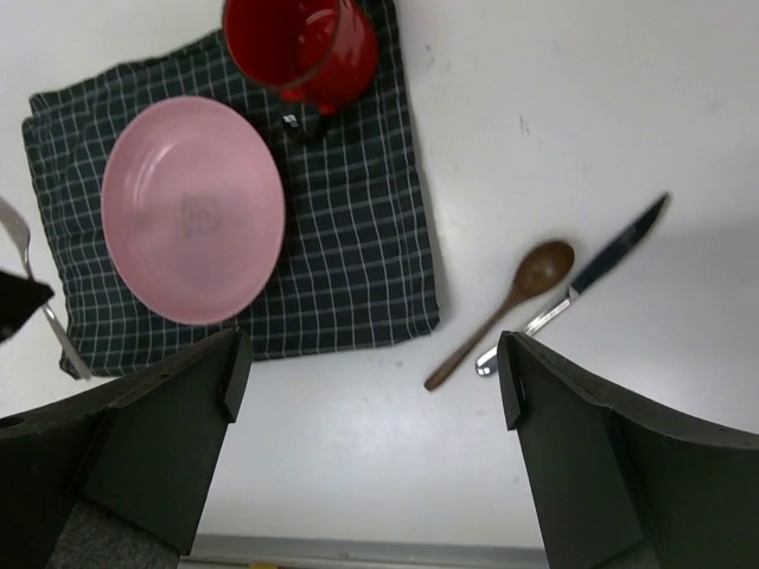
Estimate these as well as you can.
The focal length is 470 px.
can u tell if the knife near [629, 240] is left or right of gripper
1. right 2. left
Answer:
1
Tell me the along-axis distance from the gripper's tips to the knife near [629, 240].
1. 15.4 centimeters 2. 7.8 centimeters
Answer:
1
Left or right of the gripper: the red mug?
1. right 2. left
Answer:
2
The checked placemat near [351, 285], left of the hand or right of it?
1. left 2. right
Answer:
1
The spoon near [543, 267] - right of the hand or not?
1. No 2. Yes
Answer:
2
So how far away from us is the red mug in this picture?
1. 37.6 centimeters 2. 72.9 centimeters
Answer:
1
